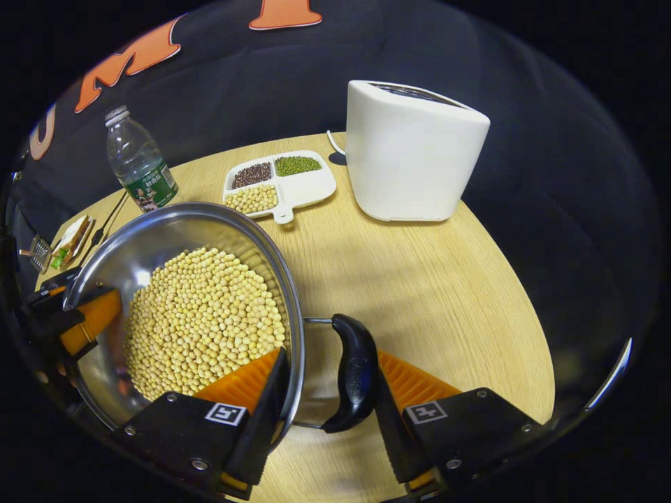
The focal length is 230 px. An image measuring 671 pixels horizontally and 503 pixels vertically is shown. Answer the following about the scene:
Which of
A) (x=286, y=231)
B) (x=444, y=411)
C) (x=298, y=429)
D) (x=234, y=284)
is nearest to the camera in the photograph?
(x=444, y=411)

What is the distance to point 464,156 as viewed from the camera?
0.198m

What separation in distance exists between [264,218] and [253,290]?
0.137m

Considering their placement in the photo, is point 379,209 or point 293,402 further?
point 379,209

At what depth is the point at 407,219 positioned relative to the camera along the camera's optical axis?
27.8 centimetres

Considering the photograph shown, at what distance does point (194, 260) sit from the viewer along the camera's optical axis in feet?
0.714

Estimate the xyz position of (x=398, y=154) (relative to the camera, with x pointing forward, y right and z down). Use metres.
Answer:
(0.204, 0.063, -0.110)

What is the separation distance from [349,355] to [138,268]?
0.261 m

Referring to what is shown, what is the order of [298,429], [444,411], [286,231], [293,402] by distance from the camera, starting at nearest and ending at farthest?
[444,411], [293,402], [298,429], [286,231]

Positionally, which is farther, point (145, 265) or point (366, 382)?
point (145, 265)

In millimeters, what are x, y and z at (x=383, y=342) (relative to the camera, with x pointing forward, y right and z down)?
(192, 45, 93)

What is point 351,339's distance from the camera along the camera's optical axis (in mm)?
124

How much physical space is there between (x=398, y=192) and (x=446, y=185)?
0.196 feet

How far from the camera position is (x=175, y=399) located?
0.183 ft

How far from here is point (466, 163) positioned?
206 mm

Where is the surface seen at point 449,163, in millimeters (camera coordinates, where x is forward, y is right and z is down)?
(207, 121, -108)

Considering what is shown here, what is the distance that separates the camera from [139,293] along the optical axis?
0.642ft

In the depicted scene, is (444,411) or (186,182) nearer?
(444,411)

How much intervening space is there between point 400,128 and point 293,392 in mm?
241

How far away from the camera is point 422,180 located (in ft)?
0.756

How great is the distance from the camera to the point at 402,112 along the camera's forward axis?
16.4cm

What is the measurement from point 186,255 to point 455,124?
31.9cm

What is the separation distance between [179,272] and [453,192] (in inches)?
12.99
